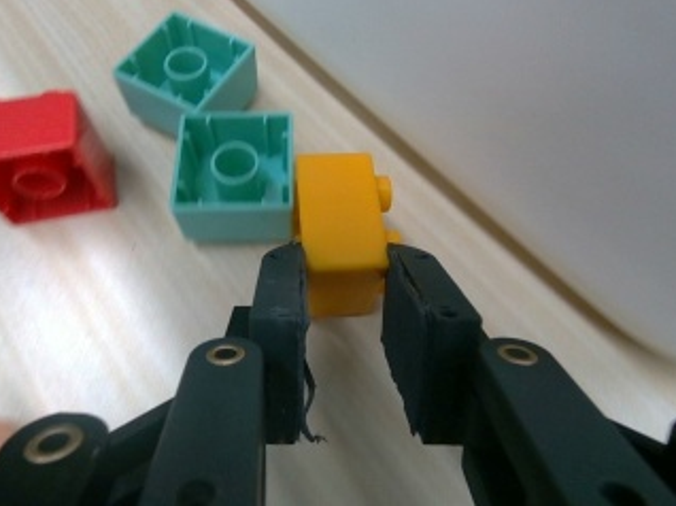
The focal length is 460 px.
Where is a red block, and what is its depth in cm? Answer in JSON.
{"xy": [26, 149], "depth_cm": 11.5}
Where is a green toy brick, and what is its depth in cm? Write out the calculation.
Pixel: (186, 75)
Endpoints: (143, 122), (234, 36)
Span in pixels = √((234 − 143)² + (122 − 36)²) = 125 px
Actual span ≈ 4.0 cm
Depth = focal length × actual span / span in pixels = 460 × 4.0 / 125 = 14.7 cm
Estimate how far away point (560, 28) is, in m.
0.081
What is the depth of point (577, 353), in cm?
12.7
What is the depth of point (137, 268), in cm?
13.5
